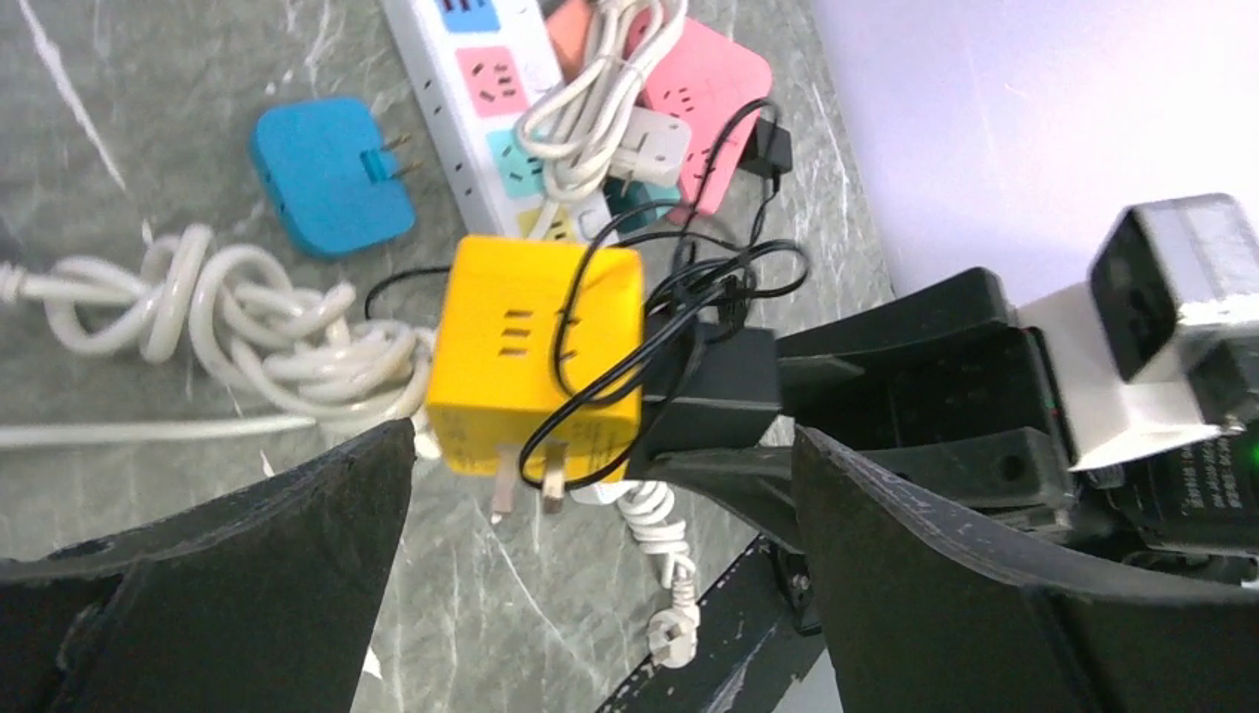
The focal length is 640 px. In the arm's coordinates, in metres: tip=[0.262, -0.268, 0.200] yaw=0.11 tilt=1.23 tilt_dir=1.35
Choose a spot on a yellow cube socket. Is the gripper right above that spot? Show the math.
Yellow cube socket: at (496, 394)
Spot straight below the gripper: (495, 445)
Gap right in the image ≈ -0.008 m
Gap up in the image ≈ 0.013 m
Image right, in the arm's axes = (cos(yaw), sin(yaw)) = (cos(0.11), sin(0.11)) = (0.994, 0.110)
Image up, in the arm's axes = (-sin(yaw), cos(yaw)) = (-0.110, 0.994)
Move = gap right × image right + gap up × image up = -0.008 × (0.994, 0.110) + 0.013 × (-0.110, 0.994) = (-0.009, 0.012) m
Goal = tip + move = (0.262, -0.268) + (-0.009, 0.012) = (0.253, -0.256) m
Length of the move = √((-0.009)² + 0.012²) = 0.015 m
Lined up (within 0.02 m)? 0.015 < 0.02, so yes
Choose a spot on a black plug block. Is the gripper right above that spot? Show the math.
Black plug block: at (766, 159)
Spot straight below the gripper: (495, 445)
Gap right in the image ≈ 0.288 m
Gap up in the image ≈ 0.245 m
Image right, in the arm's axes = (cos(yaw), sin(yaw)) = (cos(0.11), sin(0.11)) = (0.994, 0.110)
Image up, in the arm's axes = (-sin(yaw), cos(yaw)) = (-0.110, 0.994)
Move = gap right × image right + gap up × image up = 0.288 × (0.994, 0.110) + 0.245 × (-0.110, 0.994) = (0.259, 0.275) m
Goal = tip + move = (0.262, -0.268) + (0.259, 0.275) = (0.521, 0.007) m
Length of the move = √(0.259² + 0.275²) = 0.378 m
Lined up (within 0.02 m)? 0.378 ≥ 0.02, so no
